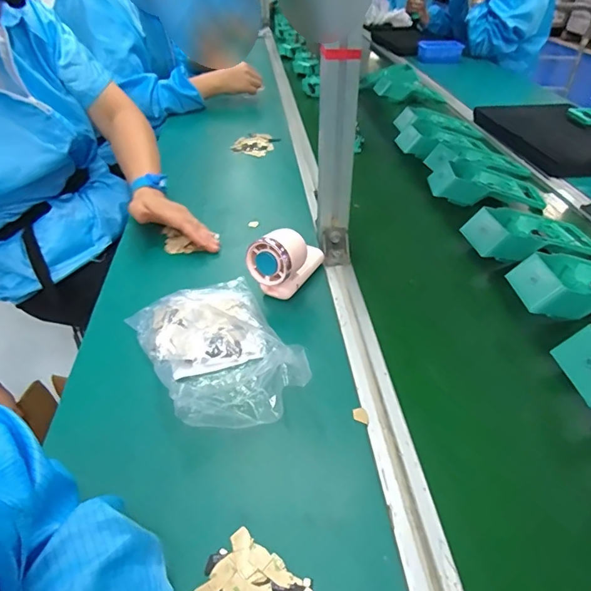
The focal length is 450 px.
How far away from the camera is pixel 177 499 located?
0.382 meters

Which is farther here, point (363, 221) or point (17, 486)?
point (363, 221)

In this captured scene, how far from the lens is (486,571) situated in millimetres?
339

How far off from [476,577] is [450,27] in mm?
2026

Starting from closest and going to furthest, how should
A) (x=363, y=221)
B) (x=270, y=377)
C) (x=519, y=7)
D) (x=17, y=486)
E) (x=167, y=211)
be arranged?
(x=17, y=486) → (x=270, y=377) → (x=167, y=211) → (x=363, y=221) → (x=519, y=7)

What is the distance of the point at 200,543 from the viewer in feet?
1.144

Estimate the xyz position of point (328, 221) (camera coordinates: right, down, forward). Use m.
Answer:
(0.046, -0.103, 0.624)

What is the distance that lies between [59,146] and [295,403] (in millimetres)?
594

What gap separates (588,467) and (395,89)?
1071 millimetres

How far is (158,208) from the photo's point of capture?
2.164 feet

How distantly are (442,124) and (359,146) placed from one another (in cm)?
19.2

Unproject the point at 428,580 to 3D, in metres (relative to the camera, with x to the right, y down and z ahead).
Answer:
(0.094, 0.201, 0.317)

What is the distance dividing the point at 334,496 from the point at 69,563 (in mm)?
193

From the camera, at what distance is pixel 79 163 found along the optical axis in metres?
0.834

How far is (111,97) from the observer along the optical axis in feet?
2.567

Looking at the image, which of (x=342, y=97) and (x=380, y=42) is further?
(x=380, y=42)

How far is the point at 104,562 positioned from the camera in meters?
0.267

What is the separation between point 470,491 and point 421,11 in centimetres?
192.6

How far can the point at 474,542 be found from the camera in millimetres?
353

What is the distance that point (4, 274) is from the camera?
2.654 ft

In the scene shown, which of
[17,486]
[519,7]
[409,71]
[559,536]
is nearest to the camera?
[17,486]

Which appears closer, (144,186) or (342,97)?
(342,97)

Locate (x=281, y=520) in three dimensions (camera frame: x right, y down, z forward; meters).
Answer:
(-0.011, 0.176, 0.351)
